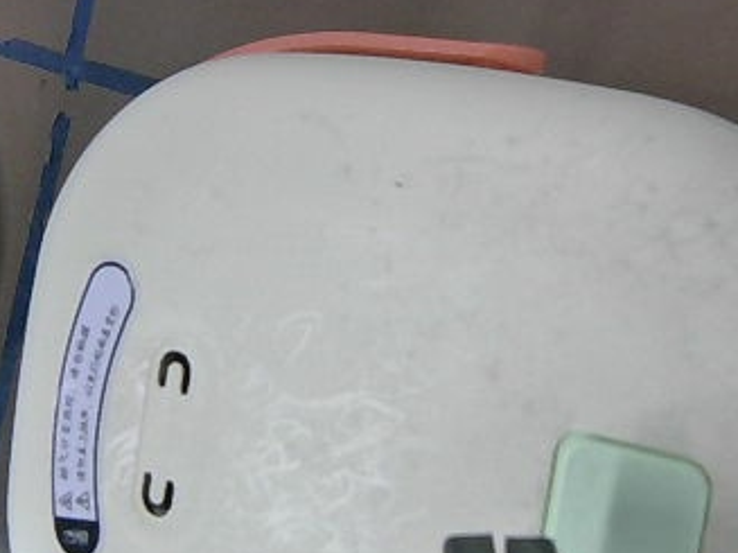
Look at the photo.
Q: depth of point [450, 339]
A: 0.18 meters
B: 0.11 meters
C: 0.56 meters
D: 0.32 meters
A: A
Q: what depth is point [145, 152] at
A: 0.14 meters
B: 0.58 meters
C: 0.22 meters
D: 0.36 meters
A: C
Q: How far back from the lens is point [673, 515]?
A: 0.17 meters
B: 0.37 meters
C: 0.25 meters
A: A
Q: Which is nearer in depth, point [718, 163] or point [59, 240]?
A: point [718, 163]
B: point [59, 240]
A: A
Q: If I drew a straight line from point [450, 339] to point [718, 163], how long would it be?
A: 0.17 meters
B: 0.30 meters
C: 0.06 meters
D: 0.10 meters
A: C
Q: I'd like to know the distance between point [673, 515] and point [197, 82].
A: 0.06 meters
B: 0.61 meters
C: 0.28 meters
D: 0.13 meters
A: D
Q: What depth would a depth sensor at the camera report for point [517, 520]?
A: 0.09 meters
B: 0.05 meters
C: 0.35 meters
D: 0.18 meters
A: D
